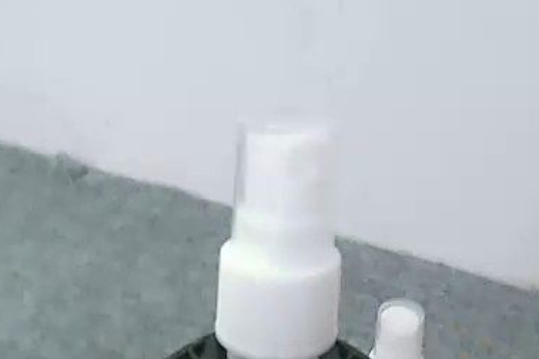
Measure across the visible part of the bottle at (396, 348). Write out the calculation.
True span ≈ 1.9 cm
Edge pixels: (374, 348), (422, 348)
Span in pixels = 422 - 374 = 48 px
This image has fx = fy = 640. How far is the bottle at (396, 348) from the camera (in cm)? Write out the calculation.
Distance from the camera = focal length * true span / span in pixels = 640 * 1.9 / 48 = 25.3 cm
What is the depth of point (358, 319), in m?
0.437
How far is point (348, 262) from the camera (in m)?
0.483
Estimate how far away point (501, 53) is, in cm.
38.9
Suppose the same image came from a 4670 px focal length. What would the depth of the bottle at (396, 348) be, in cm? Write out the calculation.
Distance from the camera = focal length * true span / span in pixels = 4670 * 1.9 / 48 = 184.9 cm
